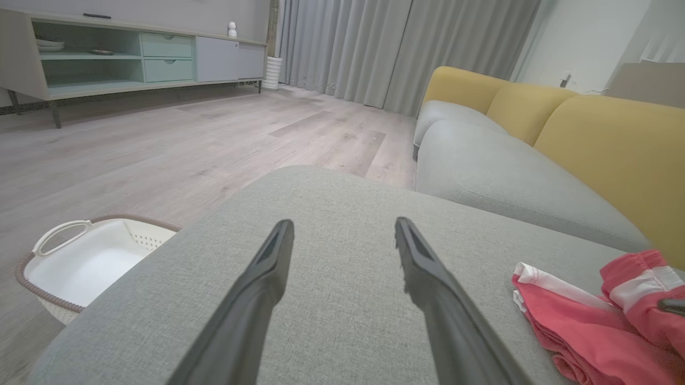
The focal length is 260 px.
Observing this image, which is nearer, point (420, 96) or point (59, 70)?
point (59, 70)

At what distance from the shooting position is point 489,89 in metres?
2.54

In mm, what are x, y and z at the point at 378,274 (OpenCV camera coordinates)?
(38, 76, 280)

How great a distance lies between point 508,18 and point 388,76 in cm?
153.8

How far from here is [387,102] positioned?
3.75 m

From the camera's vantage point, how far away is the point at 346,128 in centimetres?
236.9

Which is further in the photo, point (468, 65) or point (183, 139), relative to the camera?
point (468, 65)

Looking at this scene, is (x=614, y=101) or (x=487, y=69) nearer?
(x=614, y=101)

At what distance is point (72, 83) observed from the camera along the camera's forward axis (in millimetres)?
1341

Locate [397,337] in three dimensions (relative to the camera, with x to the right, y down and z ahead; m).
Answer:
(0.048, 0.115, 0.223)

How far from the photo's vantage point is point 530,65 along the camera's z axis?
2709 mm

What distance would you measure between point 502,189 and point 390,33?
3459mm

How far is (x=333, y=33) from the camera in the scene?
3515mm

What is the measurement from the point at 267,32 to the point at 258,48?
0.71 meters

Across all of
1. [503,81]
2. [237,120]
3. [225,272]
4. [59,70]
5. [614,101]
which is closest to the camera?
[225,272]

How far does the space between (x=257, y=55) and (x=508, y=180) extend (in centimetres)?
277.9

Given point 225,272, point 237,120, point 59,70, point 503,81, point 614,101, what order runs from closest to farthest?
point 225,272 → point 614,101 → point 59,70 → point 237,120 → point 503,81

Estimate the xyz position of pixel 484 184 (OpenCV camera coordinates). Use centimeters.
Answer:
(38.5, -5.3, 70.2)

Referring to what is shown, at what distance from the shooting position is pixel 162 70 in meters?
1.71

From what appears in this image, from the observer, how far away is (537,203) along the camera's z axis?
662 millimetres

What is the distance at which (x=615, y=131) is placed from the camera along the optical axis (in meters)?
0.94

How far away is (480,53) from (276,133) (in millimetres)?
2986

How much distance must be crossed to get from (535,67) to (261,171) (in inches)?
115.98
